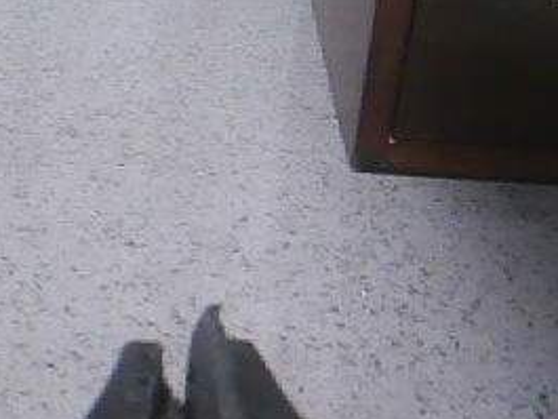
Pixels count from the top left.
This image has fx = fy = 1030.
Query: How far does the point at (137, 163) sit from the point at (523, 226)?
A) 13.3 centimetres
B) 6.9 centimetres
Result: A
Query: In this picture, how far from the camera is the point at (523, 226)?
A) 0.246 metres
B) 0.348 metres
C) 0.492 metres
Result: B
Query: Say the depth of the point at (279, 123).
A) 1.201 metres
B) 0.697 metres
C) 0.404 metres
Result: C
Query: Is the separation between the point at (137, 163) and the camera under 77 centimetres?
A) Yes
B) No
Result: A
